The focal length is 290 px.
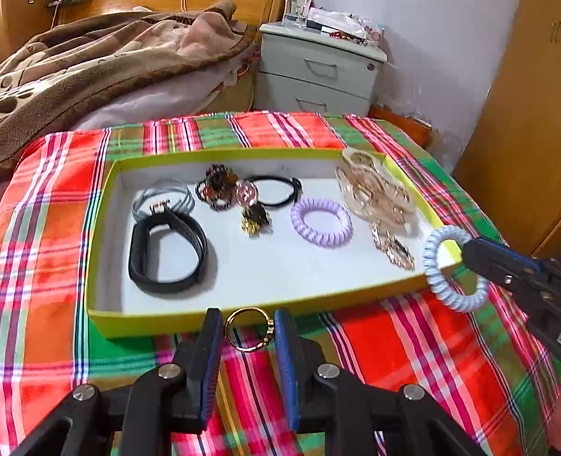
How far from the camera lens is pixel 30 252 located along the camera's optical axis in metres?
0.162

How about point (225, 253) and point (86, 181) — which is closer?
point (225, 253)

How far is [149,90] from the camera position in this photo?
46.7 cm

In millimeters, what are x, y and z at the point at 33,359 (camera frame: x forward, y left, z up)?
(112, 150, -80)

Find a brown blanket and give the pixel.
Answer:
(20,78)

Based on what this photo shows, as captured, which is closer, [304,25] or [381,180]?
[381,180]

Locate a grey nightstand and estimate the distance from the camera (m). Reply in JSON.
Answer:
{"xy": [319, 68], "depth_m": 0.790}

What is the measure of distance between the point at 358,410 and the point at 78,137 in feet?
1.208

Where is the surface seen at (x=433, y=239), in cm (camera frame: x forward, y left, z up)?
(14.8, -8.9, -0.6)

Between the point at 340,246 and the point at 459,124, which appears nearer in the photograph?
the point at 340,246

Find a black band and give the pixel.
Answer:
[166,256]

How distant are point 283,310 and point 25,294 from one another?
185 mm

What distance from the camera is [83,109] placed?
0.363 m

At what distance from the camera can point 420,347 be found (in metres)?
0.178

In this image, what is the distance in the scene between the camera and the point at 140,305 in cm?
16.1

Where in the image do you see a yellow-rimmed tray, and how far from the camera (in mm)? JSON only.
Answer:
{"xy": [140, 323], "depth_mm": 133}

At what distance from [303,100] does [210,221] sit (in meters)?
0.785

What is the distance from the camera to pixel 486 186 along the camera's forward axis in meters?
1.011

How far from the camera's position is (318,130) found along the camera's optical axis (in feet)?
1.195

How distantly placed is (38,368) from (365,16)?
1446mm

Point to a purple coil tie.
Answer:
(321, 222)

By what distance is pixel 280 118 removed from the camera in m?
0.365

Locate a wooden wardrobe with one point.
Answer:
(552, 110)
